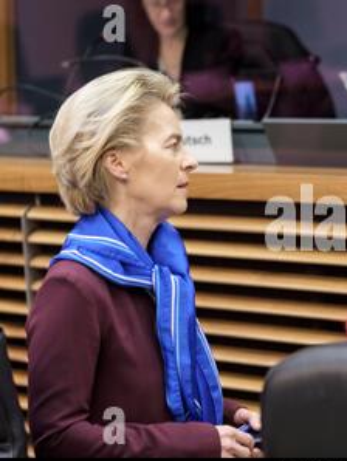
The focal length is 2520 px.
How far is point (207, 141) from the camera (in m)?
9.769
